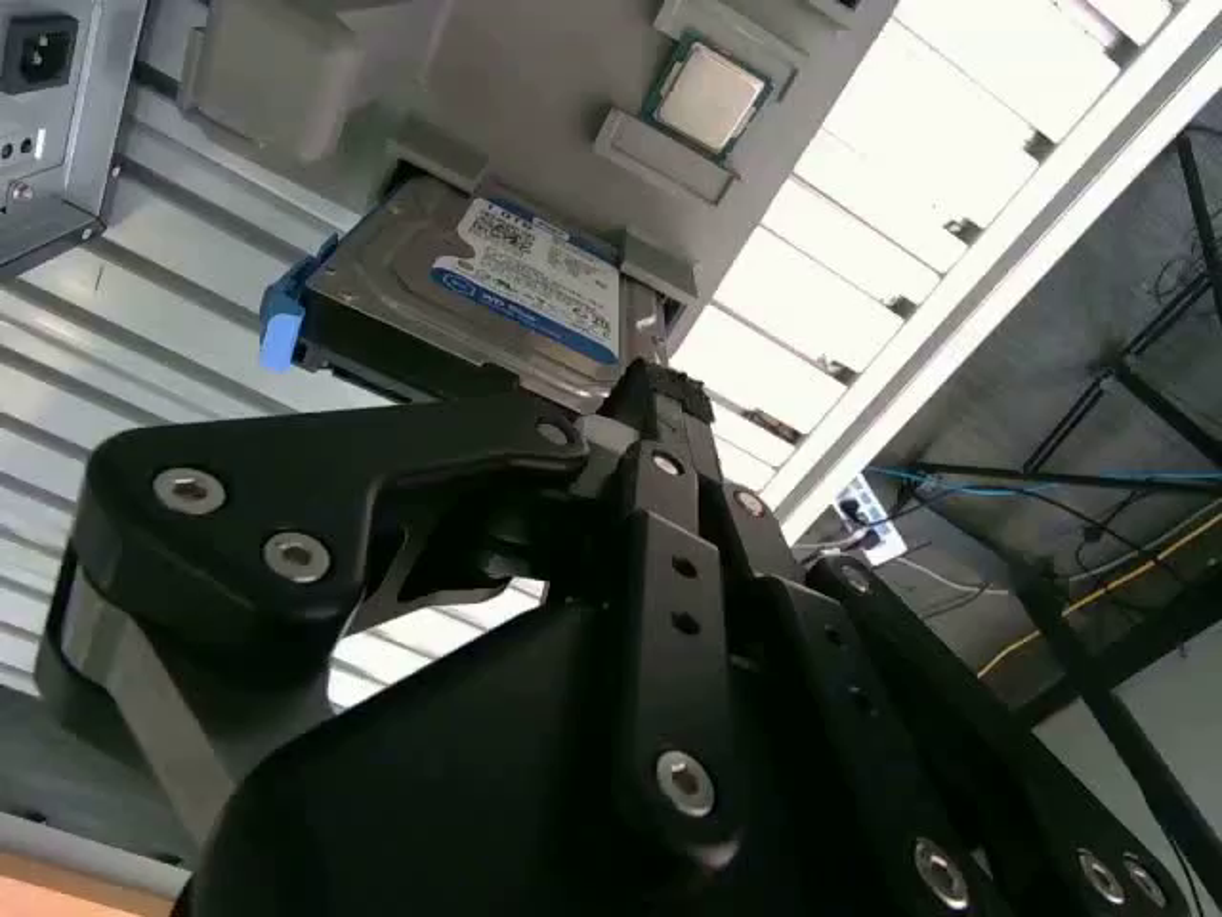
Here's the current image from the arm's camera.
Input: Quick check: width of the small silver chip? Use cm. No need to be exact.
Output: Approx. 3 cm.
